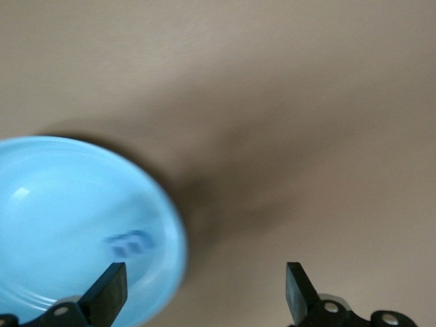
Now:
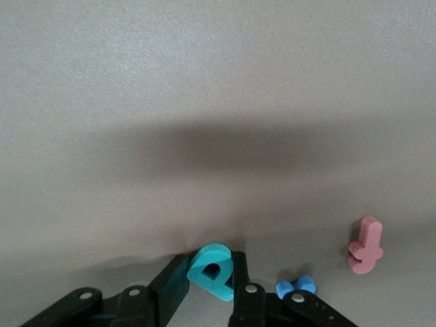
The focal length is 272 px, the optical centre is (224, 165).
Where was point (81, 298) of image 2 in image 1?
on the gripper
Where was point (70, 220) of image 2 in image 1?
[420, 166]
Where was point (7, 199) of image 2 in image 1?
[391, 164]
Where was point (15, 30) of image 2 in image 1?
[402, 75]
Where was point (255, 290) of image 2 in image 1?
on the gripper
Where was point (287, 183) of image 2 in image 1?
out of view
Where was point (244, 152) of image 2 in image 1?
out of view
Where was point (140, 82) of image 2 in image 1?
out of view
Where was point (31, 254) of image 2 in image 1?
[399, 190]
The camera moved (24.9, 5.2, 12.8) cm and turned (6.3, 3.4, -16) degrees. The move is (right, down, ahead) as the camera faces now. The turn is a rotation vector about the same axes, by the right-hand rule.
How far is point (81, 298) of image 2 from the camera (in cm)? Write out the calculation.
Same point in image 1: it moves with the camera, so can't triangulate
Estimated depth ≈ 11.0 cm
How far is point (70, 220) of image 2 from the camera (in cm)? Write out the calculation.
Same point in image 1: (420, 166)
Lens distortion: small
Without the rotation = (420, 166) rotated by (-6.3, -3.4, 16) degrees = (388, 246)
Shift in x = 388 - 70 = 318 px
Pixels from centre = 388 - 224 = 164 px
Depth = (focal length × move right - pixels from centre × move ahead) / shift = (272 × 24.9 - 164 × 12.8) / 318 = (6772.8 - 2099.2) / 318 = 4673.6 / 318 = 14.7 cm
